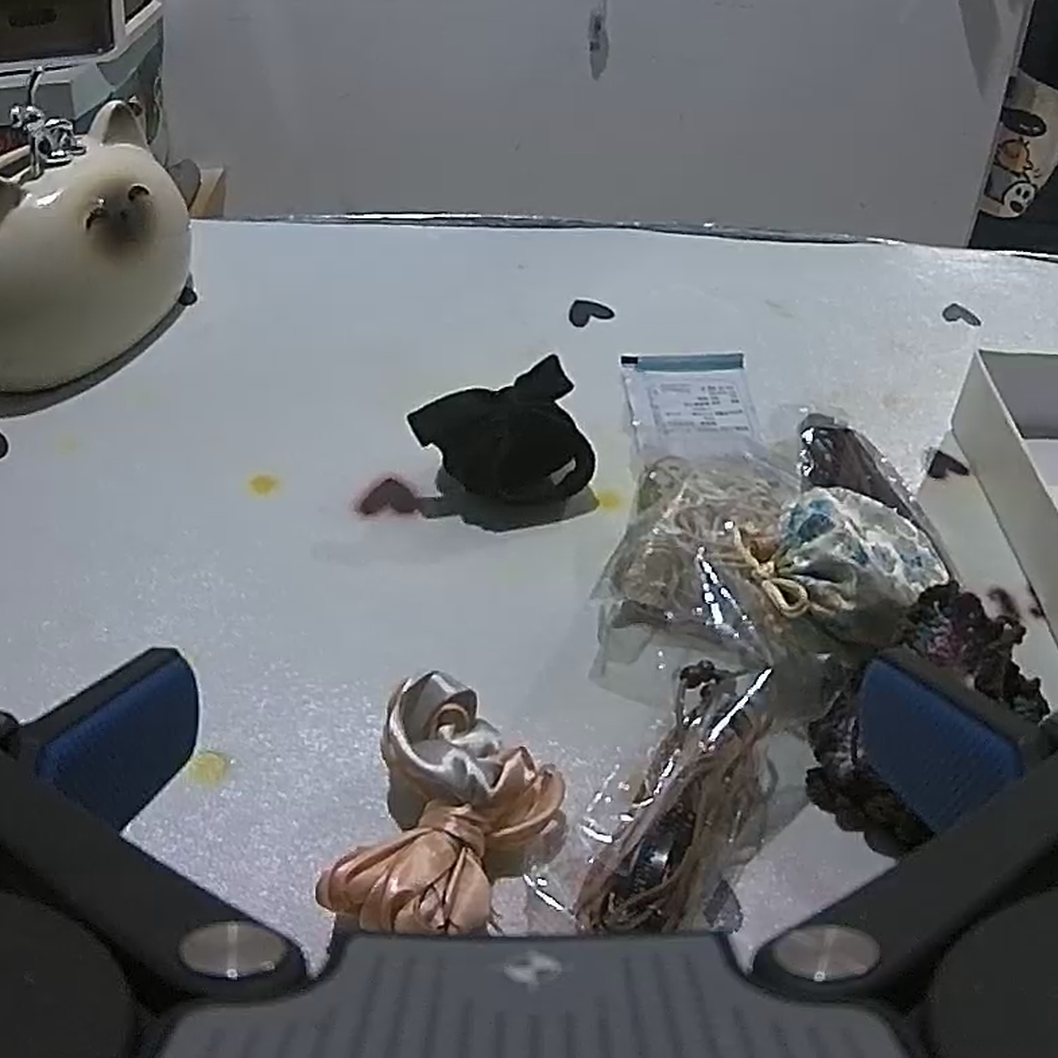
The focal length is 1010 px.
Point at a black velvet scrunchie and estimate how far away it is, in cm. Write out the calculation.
Location: (512, 438)
Endpoints: (442, 470), (575, 421)
Apparent size = sqrt((575 - 442)**2 + (470 - 421)**2) = 142 px
Real size ~ 6.5 cm
Depth = focal length * real size / apparent size = 1010 * 6.5 / 142 = 46.2 cm
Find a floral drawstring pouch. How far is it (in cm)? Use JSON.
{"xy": [848, 551], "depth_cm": 35.4}
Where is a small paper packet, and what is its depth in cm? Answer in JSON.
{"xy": [694, 398], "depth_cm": 52.5}
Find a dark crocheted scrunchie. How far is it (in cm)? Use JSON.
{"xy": [968, 639], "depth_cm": 32.9}
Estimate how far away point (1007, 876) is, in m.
0.066
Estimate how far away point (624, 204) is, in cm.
133.3
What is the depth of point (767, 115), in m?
1.261
